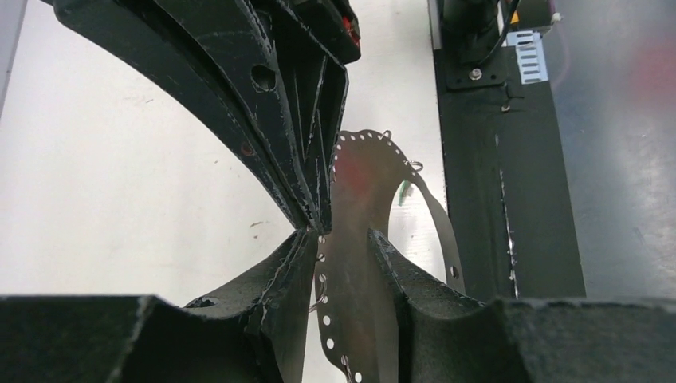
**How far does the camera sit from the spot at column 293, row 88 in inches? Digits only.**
5.6

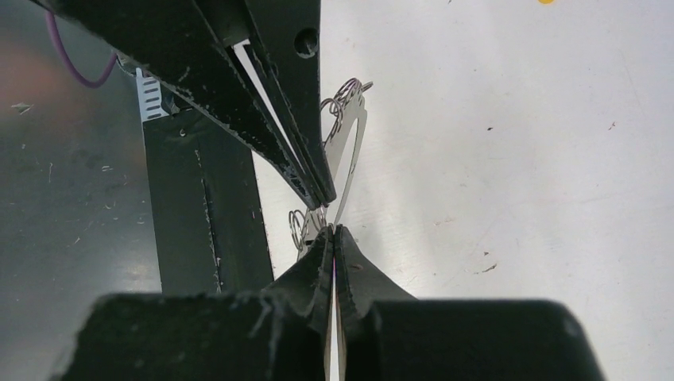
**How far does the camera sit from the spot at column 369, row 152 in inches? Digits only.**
15.6

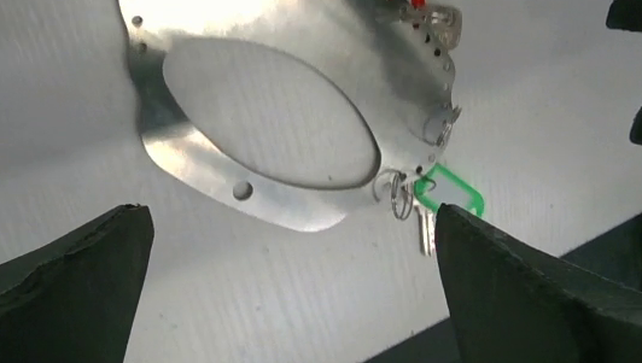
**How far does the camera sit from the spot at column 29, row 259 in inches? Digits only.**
3.8

